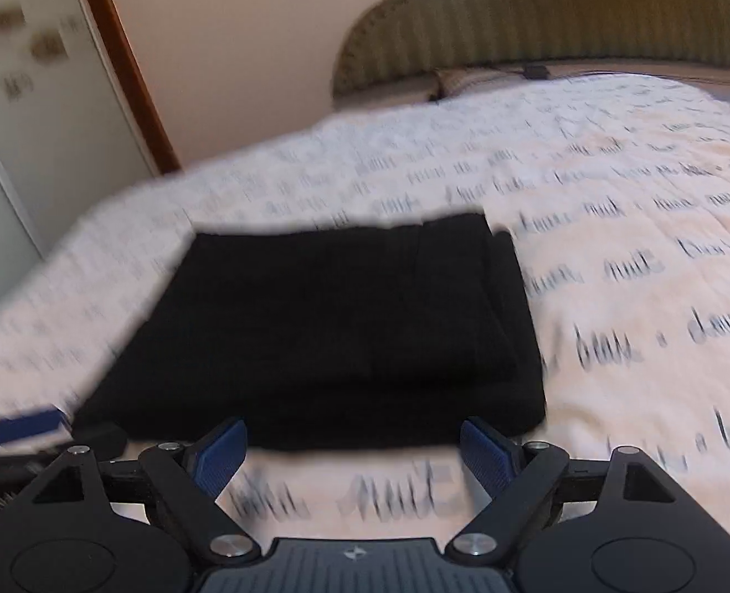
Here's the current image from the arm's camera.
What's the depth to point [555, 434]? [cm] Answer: 14.6 cm
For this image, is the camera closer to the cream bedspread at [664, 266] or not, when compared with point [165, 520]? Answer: No
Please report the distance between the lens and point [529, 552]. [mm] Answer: 49 mm
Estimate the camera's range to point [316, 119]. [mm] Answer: 1396 mm
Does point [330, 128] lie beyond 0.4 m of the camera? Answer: Yes
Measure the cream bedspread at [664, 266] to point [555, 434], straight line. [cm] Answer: 13.5 cm
